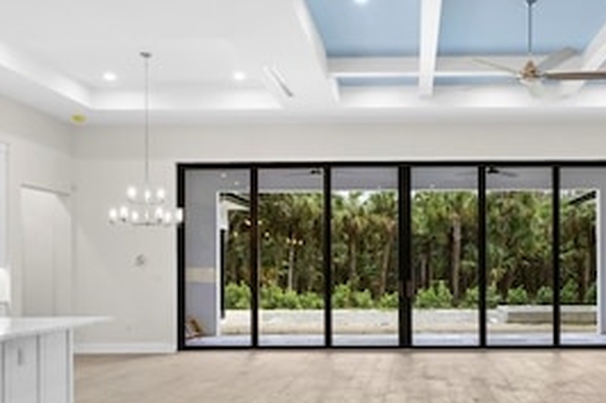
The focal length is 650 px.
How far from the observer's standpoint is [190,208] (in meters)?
10.5

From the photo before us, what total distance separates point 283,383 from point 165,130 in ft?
16.0

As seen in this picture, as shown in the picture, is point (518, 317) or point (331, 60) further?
point (518, 317)

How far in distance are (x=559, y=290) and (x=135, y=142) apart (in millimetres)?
6726

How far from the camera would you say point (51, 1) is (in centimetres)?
585

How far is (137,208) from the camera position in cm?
959

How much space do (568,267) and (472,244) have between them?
1506 mm

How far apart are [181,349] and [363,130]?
14.0 ft

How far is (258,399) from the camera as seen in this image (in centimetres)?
609

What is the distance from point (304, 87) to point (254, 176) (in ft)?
8.20

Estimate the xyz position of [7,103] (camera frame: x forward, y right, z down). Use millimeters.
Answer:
(8934, -3577, -1165)

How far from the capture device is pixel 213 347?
33.0 feet

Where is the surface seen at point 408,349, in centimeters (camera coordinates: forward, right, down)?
(943, 160, 221)

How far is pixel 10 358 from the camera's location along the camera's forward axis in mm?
4559

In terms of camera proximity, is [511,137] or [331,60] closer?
[331,60]

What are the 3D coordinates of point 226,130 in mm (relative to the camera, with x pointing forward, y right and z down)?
(10187, -1063, -1015)

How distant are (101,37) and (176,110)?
2.71 meters

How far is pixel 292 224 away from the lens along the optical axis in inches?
401

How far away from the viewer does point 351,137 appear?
9.83 m

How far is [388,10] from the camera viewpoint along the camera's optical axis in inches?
247
